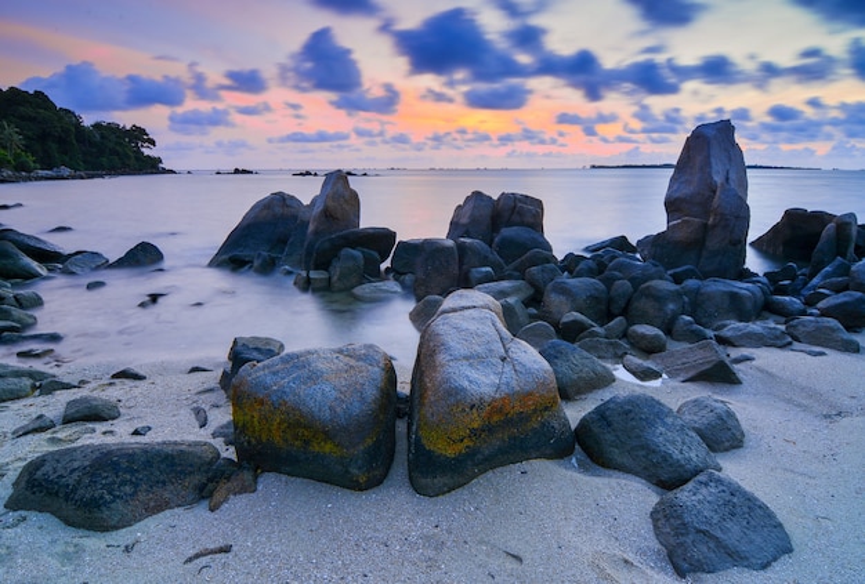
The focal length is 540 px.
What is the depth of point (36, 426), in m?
4.133
